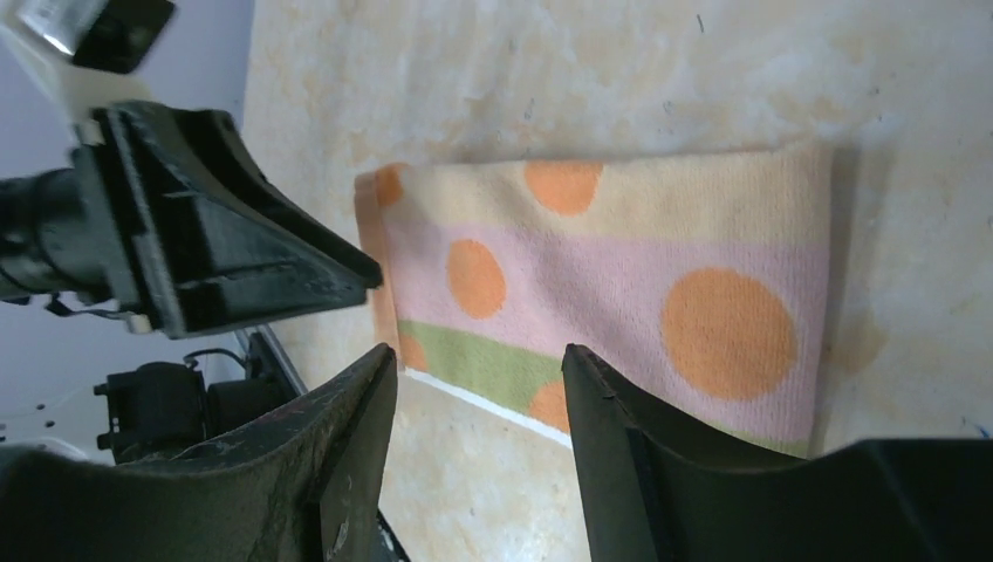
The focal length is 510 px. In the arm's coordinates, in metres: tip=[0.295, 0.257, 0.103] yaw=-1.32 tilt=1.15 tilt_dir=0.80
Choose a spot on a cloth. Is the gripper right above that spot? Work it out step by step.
Cloth: pixel (650, 258)
Going straight down, the gripper lands at: (623, 341)
Error right in the picture ≈ 0.014 m
Error up in the picture ≈ 0.031 m
Picture right, in the arm's axes = (cos(yaw), sin(yaw)) = (cos(-1.32), sin(-1.32)) = (0.248, -0.969)
Picture up, in the arm's axes = (-sin(yaw), cos(yaw)) = (0.969, 0.248)
Move = error right × picture right + error up × picture up = 0.014 × (0.248, -0.969) + 0.031 × (0.969, 0.248) = (0.034, -0.006) m
Goal = tip + move = (0.295, 0.257) + (0.034, -0.006) = (0.329, 0.251) m
Distance to move = √(0.034² + (-0.006)²) = 0.035 m
Lined up (within 0.02 m)? 0.035 ≥ 0.02, so no
